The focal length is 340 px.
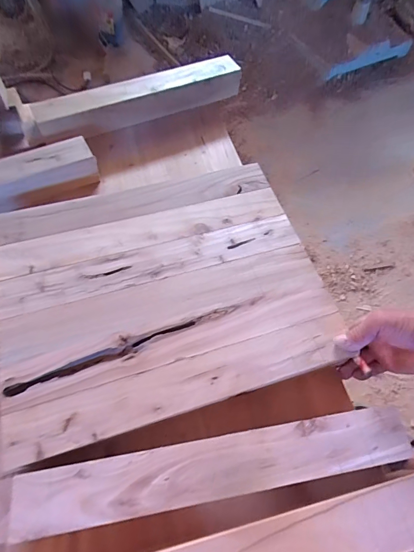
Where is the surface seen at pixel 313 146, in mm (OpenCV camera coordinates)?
(467, -570, 1514)

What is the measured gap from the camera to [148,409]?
39.8 cm

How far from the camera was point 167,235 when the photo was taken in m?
0.52

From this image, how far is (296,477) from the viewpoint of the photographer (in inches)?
14.65

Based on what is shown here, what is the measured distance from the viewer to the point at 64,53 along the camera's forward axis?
1.55 m

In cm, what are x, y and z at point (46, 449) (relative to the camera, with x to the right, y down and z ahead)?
(-17.4, 18.9, 37.3)

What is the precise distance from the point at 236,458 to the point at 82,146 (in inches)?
20.97

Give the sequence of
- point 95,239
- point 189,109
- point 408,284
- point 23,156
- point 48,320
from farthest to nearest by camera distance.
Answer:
point 408,284 → point 189,109 → point 23,156 → point 95,239 → point 48,320

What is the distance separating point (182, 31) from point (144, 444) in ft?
6.23

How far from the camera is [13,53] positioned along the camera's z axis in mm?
1527

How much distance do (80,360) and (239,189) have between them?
353 millimetres

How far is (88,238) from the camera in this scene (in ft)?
1.66

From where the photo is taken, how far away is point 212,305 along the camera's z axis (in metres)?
0.47

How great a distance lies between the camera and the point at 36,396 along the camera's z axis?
399 millimetres

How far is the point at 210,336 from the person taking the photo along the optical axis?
44.5cm

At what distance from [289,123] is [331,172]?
1.016 ft

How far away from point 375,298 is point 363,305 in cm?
5.9

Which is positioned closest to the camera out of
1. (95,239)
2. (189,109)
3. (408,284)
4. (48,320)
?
(48,320)

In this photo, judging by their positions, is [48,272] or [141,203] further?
[141,203]

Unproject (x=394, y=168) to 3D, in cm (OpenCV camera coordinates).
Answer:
(84.1, -48.4, 154.8)

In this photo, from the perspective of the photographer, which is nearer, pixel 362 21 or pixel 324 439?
pixel 324 439

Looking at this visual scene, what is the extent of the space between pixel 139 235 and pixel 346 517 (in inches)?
16.80

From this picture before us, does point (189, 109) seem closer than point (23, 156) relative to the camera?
No
